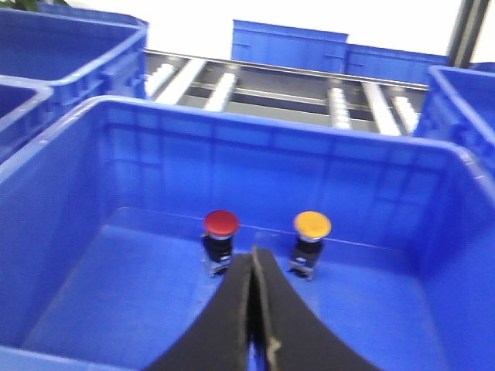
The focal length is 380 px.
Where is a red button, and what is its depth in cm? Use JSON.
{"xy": [220, 222], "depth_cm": 41.6}
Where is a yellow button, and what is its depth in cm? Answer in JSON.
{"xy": [312, 224], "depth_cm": 41.9}
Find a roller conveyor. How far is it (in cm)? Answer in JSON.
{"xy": [323, 102], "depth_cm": 109.8}
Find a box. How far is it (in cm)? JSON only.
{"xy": [110, 192], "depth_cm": 49.8}
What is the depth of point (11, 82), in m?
0.461
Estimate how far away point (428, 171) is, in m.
0.439
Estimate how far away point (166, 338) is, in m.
0.376
